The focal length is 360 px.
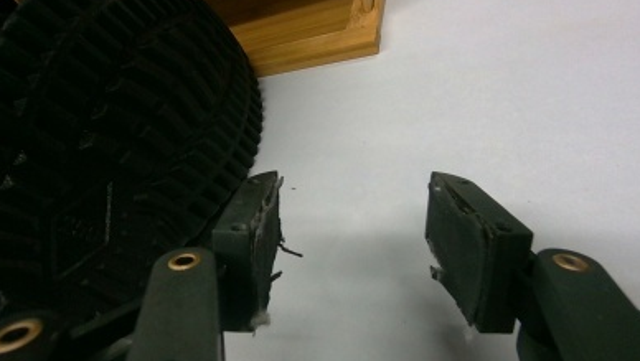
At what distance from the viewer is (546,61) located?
0.524 feet

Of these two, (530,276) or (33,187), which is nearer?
(530,276)

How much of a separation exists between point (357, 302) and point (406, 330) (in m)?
0.019

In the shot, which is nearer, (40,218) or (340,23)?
(40,218)

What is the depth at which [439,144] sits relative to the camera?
15.2 centimetres

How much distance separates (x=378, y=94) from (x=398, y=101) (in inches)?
0.51

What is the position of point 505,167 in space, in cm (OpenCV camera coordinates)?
(7.0, -0.5, 13.4)

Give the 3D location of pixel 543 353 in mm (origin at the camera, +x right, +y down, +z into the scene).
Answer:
(37, 29, 60)

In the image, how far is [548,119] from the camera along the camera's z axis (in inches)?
5.54

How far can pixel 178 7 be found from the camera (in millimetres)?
172

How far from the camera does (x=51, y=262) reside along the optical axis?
10.6 centimetres

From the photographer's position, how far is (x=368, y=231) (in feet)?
0.453

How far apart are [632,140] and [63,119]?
192mm

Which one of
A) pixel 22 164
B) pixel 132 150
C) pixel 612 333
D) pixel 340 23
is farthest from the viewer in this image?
pixel 340 23

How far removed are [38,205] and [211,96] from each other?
0.086 meters

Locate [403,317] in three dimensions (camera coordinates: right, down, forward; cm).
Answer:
(2.7, 4.4, 11.4)

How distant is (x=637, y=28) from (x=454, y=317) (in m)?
0.151

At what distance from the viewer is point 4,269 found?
9.6 cm

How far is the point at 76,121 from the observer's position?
0.386 feet

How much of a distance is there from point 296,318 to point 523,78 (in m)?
0.141

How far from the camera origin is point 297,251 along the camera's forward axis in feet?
0.472

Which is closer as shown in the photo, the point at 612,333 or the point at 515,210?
the point at 612,333

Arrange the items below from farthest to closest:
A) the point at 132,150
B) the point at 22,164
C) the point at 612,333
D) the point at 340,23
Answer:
the point at 340,23, the point at 132,150, the point at 22,164, the point at 612,333
